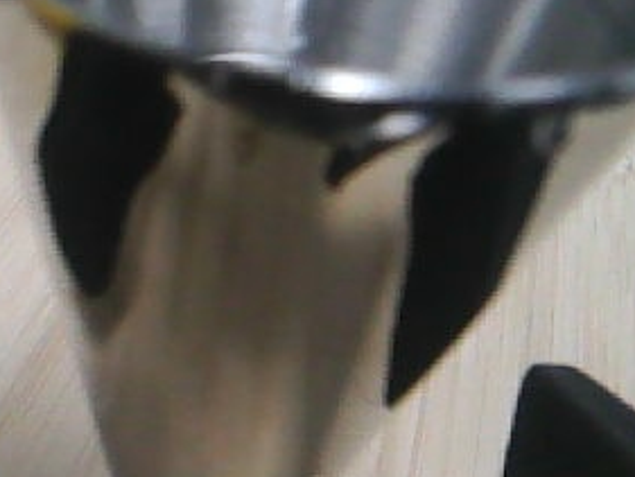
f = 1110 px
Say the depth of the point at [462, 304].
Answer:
About 7.9cm from the camera.
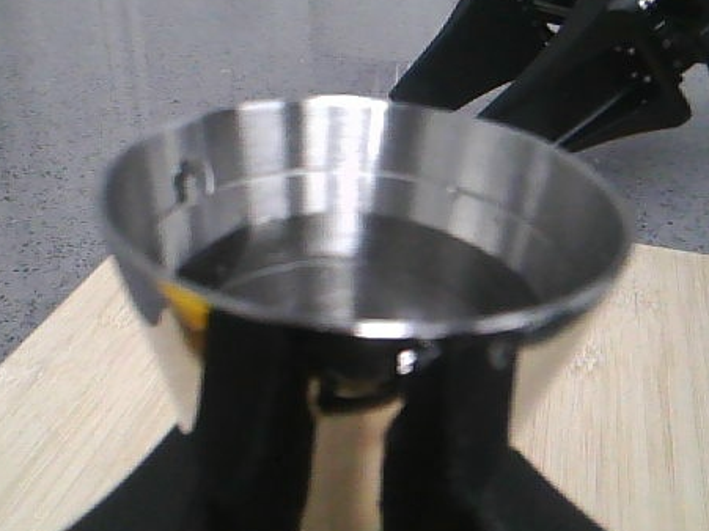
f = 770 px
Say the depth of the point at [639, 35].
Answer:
About 24.6cm from the camera.
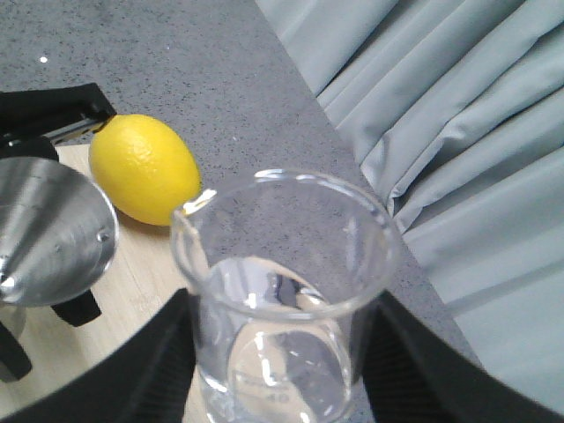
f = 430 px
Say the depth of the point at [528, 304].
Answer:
About 52.4cm from the camera.
